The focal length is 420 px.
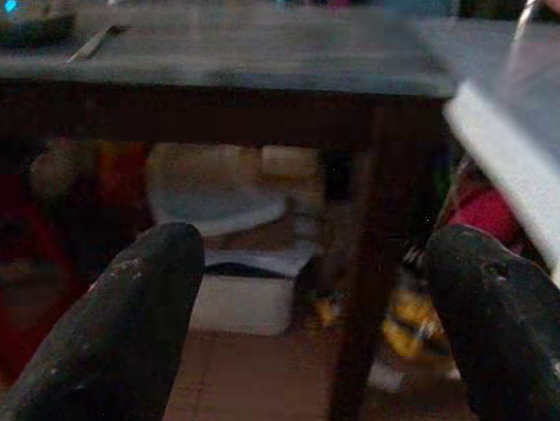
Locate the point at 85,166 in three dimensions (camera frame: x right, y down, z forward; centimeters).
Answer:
(-49.7, -11.1, 107.2)

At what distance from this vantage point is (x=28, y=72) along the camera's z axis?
442mm

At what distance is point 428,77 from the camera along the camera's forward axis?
0.449 m

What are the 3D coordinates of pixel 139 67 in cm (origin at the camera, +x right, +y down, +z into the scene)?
(-15.9, -16.2, 48.0)

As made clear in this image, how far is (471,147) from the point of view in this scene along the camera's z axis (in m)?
0.358

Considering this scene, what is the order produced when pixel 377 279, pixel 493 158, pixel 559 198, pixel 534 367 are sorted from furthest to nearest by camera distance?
pixel 377 279, pixel 493 158, pixel 559 198, pixel 534 367

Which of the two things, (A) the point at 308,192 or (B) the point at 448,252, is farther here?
(A) the point at 308,192

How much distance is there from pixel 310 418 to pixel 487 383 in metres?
0.869

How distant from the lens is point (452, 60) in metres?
0.504

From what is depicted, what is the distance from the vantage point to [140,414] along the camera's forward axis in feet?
0.216

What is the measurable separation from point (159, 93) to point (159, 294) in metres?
0.410

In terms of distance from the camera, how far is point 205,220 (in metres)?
0.904

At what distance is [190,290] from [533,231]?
24.0cm

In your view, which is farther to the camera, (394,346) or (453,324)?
(394,346)

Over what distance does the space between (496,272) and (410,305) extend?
0.781 meters

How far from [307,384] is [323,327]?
0.151 meters

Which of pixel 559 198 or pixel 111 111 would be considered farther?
pixel 111 111

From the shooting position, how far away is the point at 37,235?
0.914 m

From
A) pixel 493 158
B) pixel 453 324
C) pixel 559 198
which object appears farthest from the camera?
pixel 493 158

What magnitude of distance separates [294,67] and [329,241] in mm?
536

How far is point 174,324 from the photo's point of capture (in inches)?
3.14

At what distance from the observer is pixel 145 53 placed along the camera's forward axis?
52.3 cm

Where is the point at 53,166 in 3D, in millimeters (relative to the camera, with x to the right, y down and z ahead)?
(-534, -103, 989)
